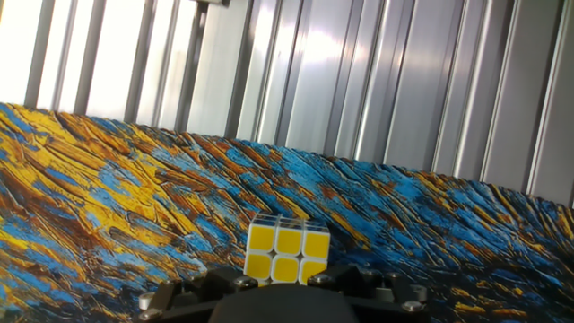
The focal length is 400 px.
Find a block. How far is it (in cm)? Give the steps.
Position in the image: (285, 263)
Opposite edges: (272, 267), (297, 271)
Size in pixels = sqrt((297 - 272)^2 + (271 - 267)^2) = 25 px
Physical size ≈ 1.7 cm
Distance from the camera = focal length * physical size / size in pixels = 400 * 1.7 / 25 = 27.2 cm
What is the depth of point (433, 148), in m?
0.324
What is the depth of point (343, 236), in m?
0.323
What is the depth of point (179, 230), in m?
0.323
